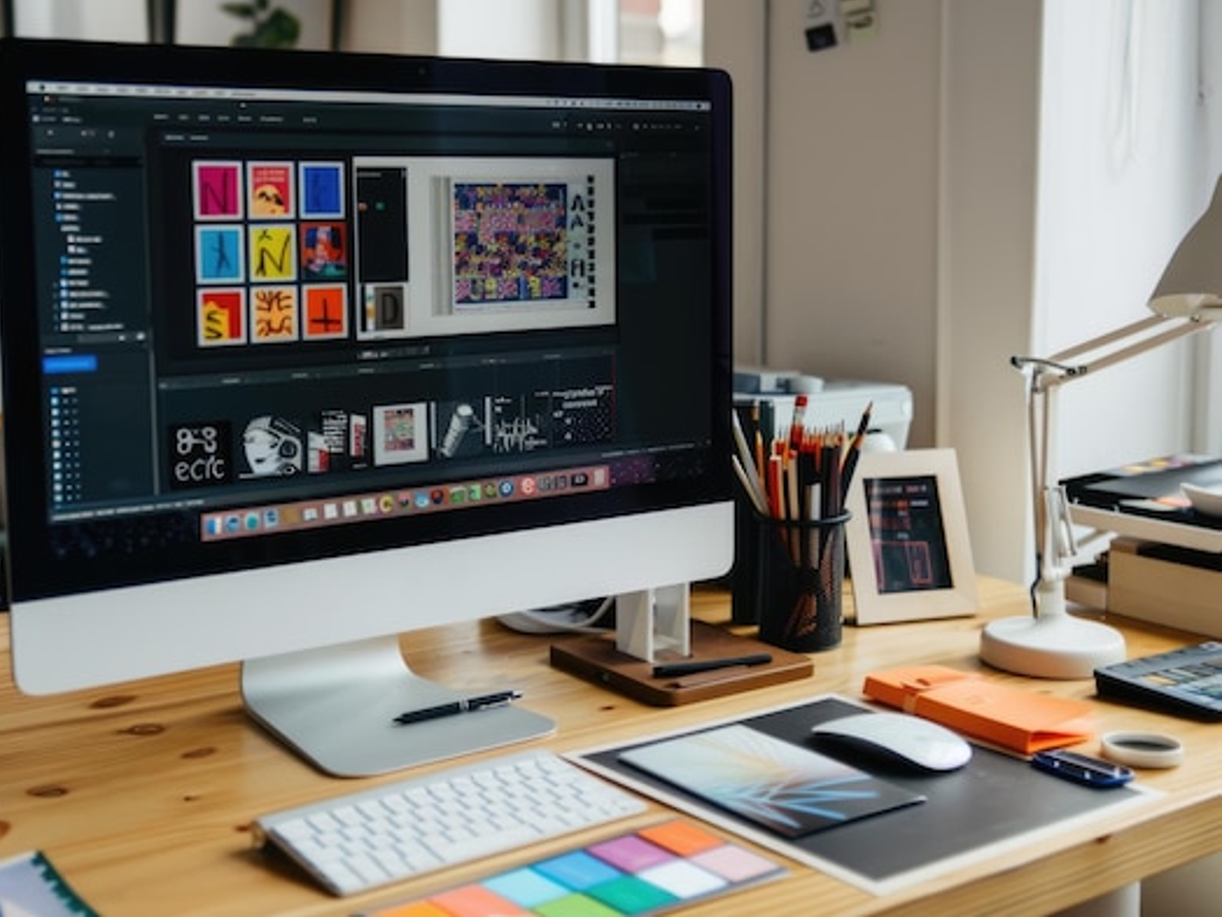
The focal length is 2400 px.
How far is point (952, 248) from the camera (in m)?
2.414
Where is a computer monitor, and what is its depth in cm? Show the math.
Location: (346, 362)
Opposite edges: (3, 425), (724, 299)
Apparent size = √((724 - 3)² + (425 - 299)²) = 732 px
Physical size ≈ 51.9 cm
Distance from the camera = focal length × physical size / apparent size = 2400 × 51.9 / 732 = 170.2 cm
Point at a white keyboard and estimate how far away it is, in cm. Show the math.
Location: (441, 817)
Opposite edges: (264, 836), (637, 799)
Apparent size = √((637 - 264)² + (836 - 799)²) = 375 px
Physical size ≈ 24.5 cm
Distance from the camera = focal length × physical size / apparent size = 2400 × 24.5 / 375 = 156.8 cm
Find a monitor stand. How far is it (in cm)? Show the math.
Location: (367, 710)
Opposite edges: (241, 687), (549, 733)
Apparent size = √((549 - 241)² + (733 - 687)²) = 311 px
Physical size ≈ 22.9 cm
Distance from the camera = focal length × physical size / apparent size = 2400 × 22.9 / 311 = 176.7 cm
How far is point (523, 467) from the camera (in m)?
1.782
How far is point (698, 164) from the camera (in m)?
1.861
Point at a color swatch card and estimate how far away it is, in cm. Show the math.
Location: (768, 780)
Opposite edges: (621, 752), (922, 801)
Apparent size = √((922 - 621)² + (801 - 752)²) = 305 px
Physical size ≈ 20.9 cm
Distance from the camera = focal length × physical size / apparent size = 2400 × 20.9 / 305 = 164.5 cm
